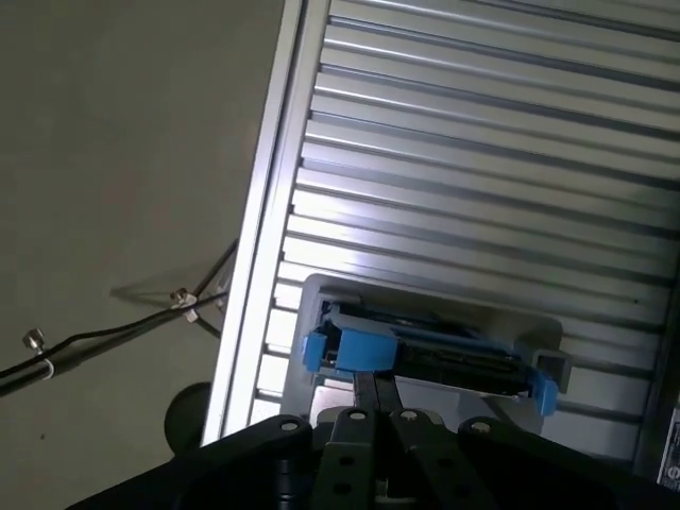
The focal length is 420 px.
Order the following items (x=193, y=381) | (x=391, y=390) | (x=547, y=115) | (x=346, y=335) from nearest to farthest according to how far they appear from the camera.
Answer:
(x=391, y=390), (x=346, y=335), (x=547, y=115), (x=193, y=381)

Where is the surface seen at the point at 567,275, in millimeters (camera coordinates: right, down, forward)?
(190, 12, 348)

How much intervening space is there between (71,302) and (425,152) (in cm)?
119.2

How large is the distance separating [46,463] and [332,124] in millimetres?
1341

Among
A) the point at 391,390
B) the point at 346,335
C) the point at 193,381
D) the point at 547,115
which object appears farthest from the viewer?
the point at 193,381

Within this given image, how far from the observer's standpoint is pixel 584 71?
0.34 meters

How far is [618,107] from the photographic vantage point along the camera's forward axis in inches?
13.51

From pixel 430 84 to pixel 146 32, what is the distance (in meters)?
1.15

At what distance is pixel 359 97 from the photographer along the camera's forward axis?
35.1cm

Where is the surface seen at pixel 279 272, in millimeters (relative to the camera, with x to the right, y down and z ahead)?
(-50, 10, 354)

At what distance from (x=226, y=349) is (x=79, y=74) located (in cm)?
121.6

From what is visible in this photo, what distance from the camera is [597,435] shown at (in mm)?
350

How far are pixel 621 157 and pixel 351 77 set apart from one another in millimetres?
234

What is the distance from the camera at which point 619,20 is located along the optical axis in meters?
0.34

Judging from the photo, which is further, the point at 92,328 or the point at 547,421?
the point at 92,328

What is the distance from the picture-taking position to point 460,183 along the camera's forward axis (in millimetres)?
349

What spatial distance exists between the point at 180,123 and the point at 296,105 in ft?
3.12

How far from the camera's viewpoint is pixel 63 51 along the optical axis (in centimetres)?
118.9

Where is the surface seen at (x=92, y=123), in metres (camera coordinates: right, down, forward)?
(-0.701, -0.390, 1.184)

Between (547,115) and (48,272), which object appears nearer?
(547,115)

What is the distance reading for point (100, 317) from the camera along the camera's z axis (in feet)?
3.85

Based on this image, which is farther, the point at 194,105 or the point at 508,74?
the point at 194,105

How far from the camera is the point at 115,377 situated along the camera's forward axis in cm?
115.6
